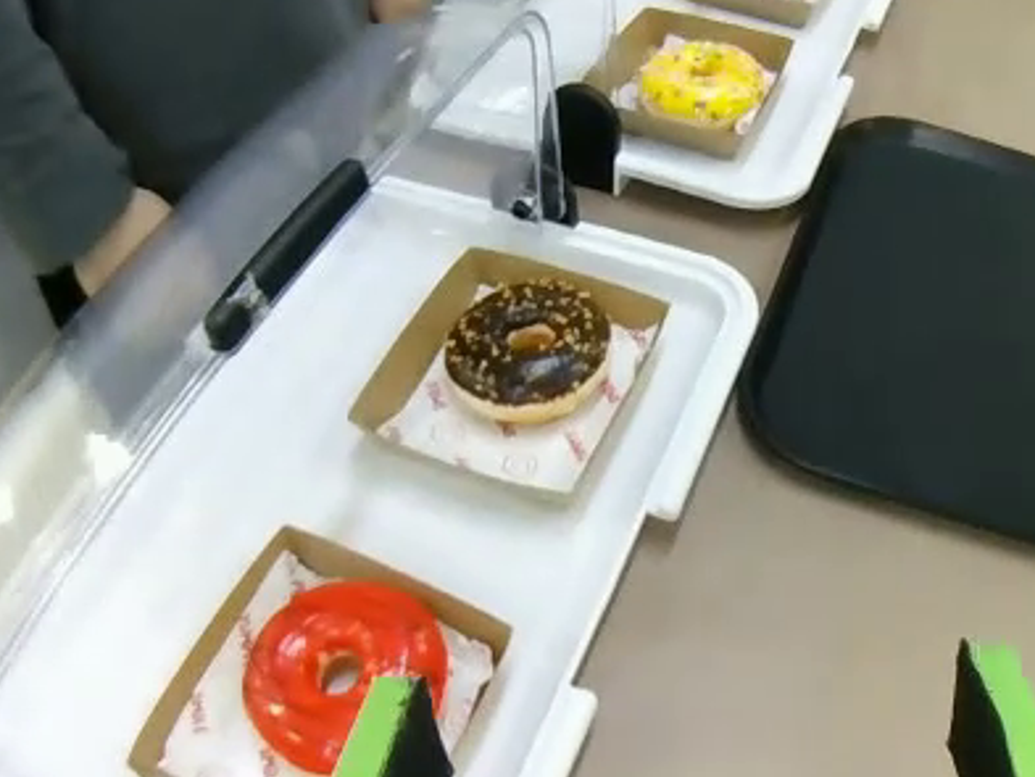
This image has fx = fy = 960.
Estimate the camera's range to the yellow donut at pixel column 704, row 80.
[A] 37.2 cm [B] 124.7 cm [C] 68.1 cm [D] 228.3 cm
C
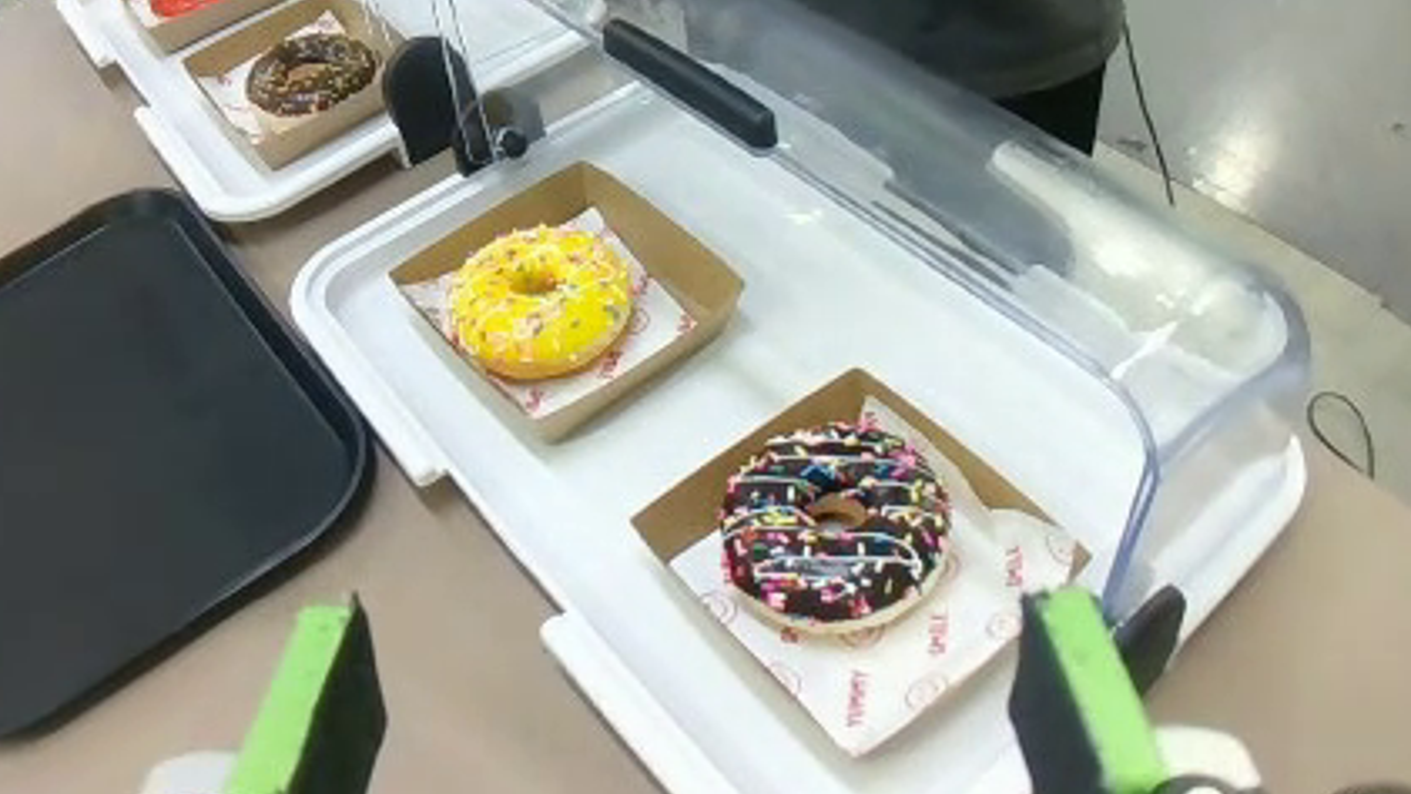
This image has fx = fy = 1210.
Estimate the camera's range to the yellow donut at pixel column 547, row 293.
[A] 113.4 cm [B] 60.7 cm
B
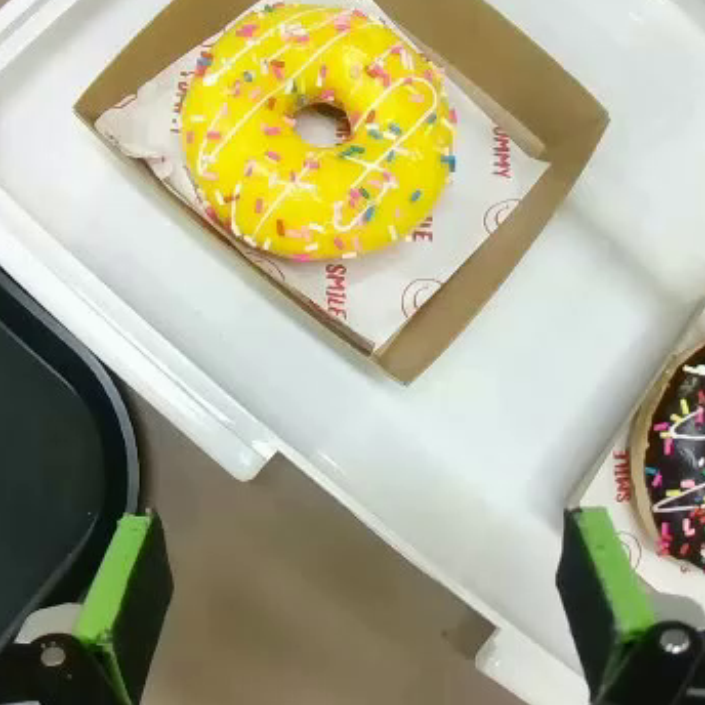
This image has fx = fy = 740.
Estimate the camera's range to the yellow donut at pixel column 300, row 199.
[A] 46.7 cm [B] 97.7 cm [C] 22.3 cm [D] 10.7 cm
C
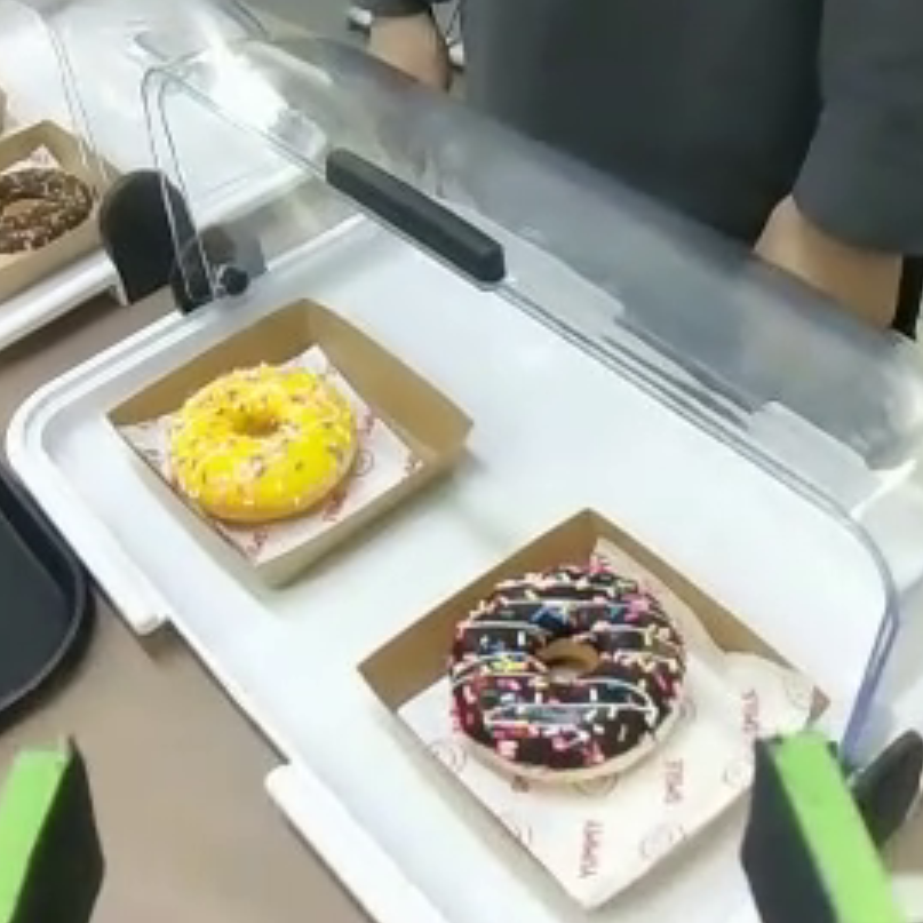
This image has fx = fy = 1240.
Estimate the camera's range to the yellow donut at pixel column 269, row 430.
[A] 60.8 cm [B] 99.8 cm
A
